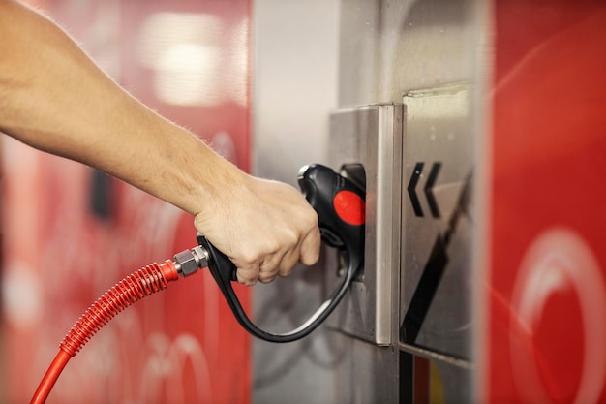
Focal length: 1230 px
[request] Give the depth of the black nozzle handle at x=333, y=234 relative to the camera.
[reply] Around 110.3 cm.
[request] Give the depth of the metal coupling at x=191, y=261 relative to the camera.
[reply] Around 105.2 cm.
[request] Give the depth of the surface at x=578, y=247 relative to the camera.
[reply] Around 95.6 cm.
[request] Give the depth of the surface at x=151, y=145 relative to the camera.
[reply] Around 97.3 cm.
